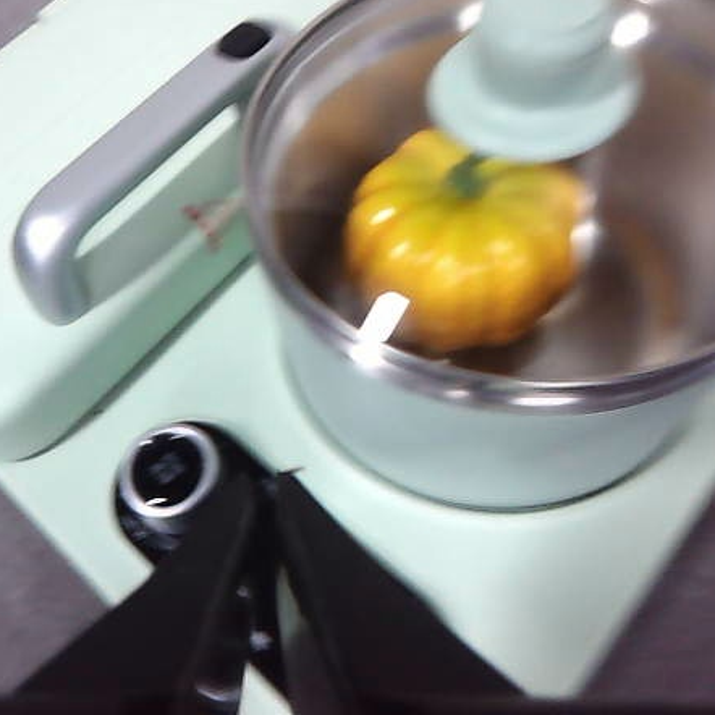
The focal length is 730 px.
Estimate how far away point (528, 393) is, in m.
0.168
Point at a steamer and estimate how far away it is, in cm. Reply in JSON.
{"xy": [460, 432], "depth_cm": 19.2}
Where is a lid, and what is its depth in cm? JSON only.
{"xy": [537, 59], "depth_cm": 16.8}
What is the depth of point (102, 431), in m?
0.281
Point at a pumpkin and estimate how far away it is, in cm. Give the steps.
Pixel: (469, 248)
Endpoints: (350, 214), (571, 284)
Size in pixels = sqrt((571 - 350)**2 + (284 - 214)**2) = 232 px
Real size ~ 7.8 cm
Depth = focal length * real size / size in pixels = 730 * 7.8 / 232 = 24.5 cm
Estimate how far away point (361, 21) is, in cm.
23.8
